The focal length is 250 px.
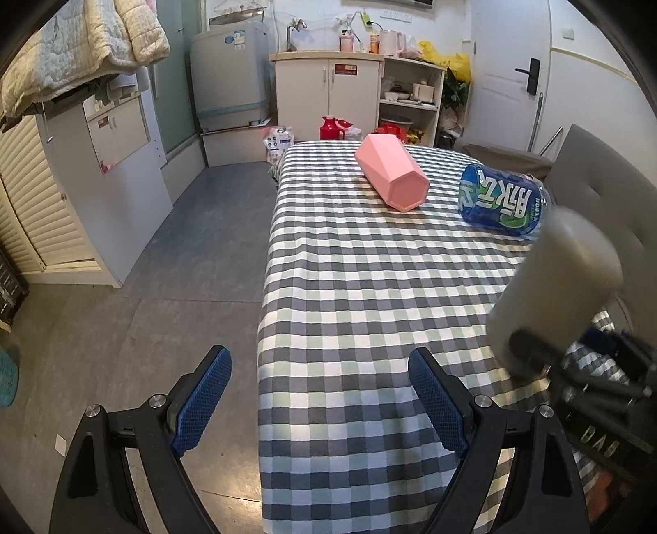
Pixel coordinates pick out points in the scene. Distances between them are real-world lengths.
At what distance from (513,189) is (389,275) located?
0.179 meters

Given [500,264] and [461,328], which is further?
[500,264]

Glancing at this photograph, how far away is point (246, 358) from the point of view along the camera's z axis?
691 millimetres

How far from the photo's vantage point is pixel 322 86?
133.5 cm

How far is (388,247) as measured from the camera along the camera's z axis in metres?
0.218

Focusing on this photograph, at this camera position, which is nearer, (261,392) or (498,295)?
(261,392)

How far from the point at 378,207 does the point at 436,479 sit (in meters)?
0.253

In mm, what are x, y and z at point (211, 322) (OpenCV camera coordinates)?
(-352, 134, 767)

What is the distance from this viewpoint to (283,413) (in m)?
0.126

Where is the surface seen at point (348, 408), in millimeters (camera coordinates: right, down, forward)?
(17, 71, 129)

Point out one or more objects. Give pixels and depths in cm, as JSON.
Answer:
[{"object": "blue-labelled bottle", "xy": [501, 201], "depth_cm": 20.6}, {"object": "pink faceted cup", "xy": [392, 177], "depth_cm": 22.8}]

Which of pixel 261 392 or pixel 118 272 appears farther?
pixel 118 272

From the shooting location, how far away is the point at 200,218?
1183 millimetres

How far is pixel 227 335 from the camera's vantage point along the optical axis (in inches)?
29.12

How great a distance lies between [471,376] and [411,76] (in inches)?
85.61

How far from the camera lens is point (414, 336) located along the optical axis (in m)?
0.158

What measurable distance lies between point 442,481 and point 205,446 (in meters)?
0.632

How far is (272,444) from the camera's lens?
11.4 centimetres
